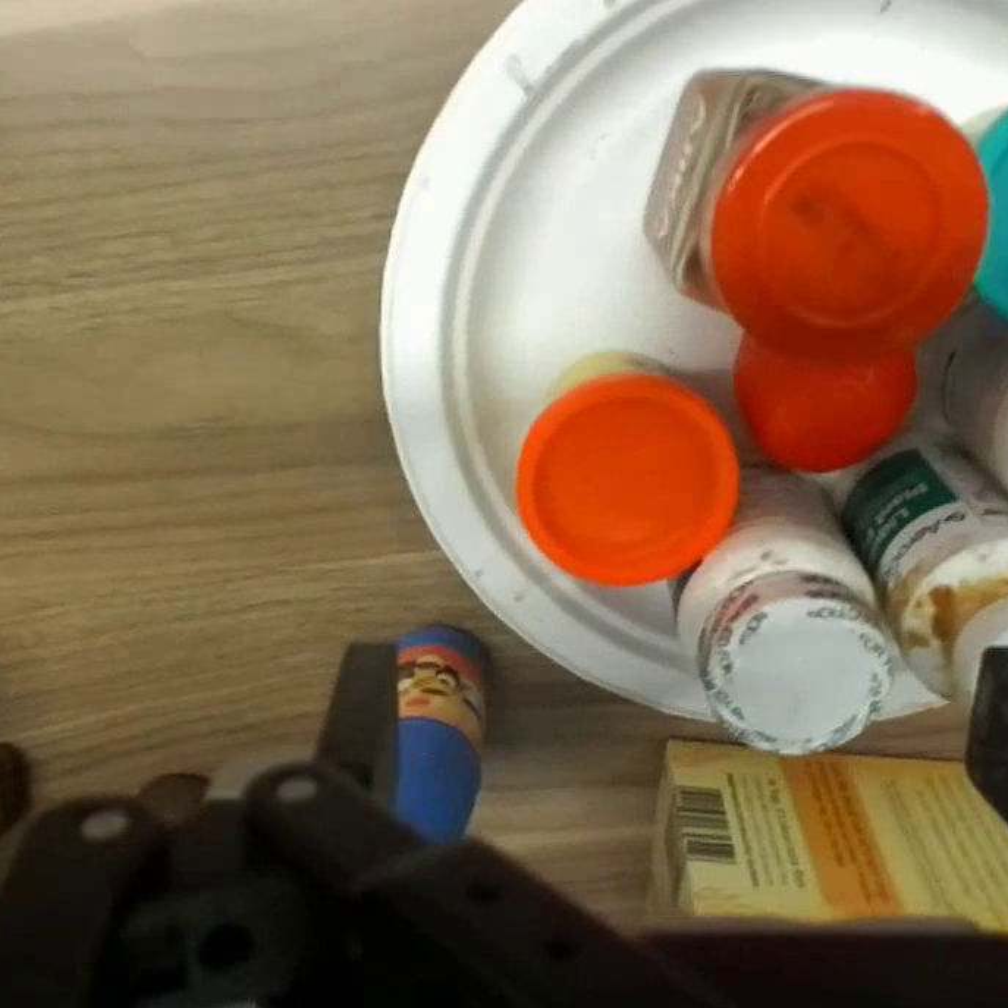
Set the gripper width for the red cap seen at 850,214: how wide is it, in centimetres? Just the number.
4.3
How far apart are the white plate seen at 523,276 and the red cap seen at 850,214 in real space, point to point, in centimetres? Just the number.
12.2
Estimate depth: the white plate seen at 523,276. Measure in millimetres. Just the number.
280
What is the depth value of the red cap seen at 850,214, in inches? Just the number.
6.7
